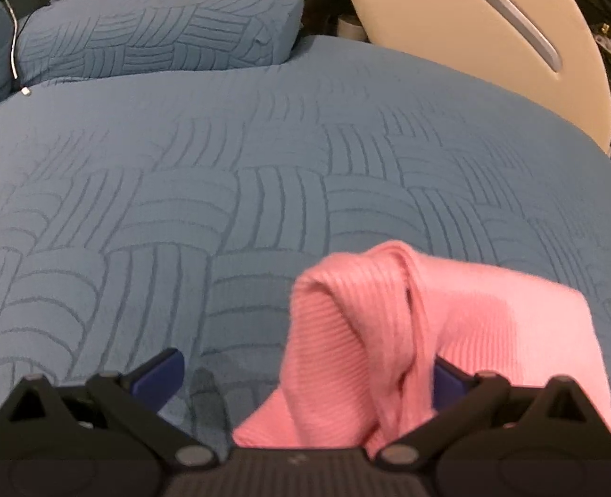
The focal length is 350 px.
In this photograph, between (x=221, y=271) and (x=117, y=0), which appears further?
(x=117, y=0)

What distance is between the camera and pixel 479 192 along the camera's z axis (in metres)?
0.340

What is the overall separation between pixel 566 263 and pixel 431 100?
32.4 centimetres

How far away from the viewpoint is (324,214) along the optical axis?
0.279 m

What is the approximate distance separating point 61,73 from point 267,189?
56.2cm

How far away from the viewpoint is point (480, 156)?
15.65 inches

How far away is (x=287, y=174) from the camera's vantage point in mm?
309

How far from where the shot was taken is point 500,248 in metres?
0.286

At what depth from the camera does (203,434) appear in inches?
6.23

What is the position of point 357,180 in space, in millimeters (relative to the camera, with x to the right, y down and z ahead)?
(47, -62, 317)

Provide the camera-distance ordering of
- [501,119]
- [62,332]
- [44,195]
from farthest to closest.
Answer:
[501,119] → [44,195] → [62,332]

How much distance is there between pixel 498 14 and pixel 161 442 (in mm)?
1047

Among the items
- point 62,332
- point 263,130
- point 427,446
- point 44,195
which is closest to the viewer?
point 427,446

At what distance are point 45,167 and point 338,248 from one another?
1.024ft

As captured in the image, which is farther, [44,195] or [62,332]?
[44,195]

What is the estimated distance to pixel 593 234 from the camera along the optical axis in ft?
1.138

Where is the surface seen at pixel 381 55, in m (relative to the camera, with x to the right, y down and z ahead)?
(0.152, -0.386, 0.620)

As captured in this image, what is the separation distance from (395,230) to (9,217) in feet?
1.129

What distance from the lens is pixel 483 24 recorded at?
0.701 meters

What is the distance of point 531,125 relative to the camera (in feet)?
1.789

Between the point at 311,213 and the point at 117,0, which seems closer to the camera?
the point at 311,213

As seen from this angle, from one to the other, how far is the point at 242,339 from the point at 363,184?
18.3cm

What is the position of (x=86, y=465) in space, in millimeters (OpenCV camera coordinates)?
(-42, 41, 49)
